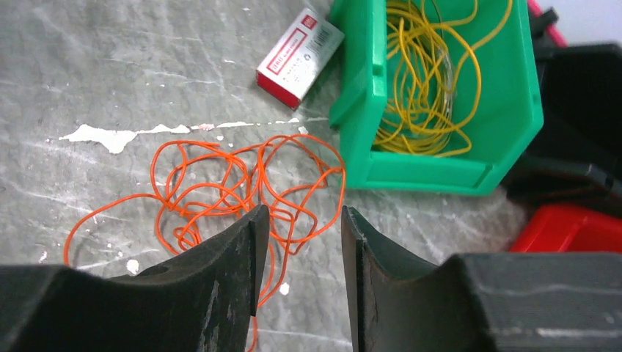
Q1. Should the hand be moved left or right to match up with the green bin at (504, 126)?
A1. Right

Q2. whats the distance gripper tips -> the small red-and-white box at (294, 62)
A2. 12.8 cm

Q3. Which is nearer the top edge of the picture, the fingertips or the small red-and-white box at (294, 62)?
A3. The small red-and-white box at (294, 62)

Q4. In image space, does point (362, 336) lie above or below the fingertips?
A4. Below

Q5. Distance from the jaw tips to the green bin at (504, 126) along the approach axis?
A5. 8.5 cm

